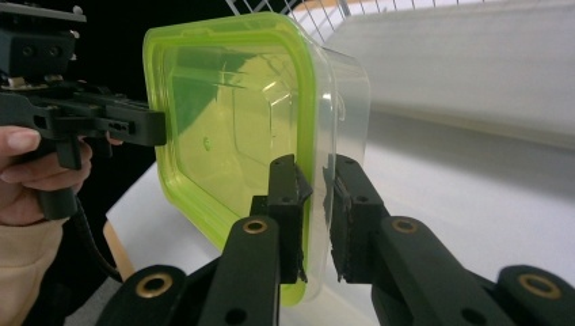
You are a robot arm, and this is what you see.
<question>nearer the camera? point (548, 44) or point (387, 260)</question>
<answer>Point (387, 260), by the look of it.</answer>
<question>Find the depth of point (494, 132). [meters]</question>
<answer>I'd say 0.227 m.</answer>
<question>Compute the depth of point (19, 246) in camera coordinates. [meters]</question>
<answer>I'd estimate 0.263 m.</answer>
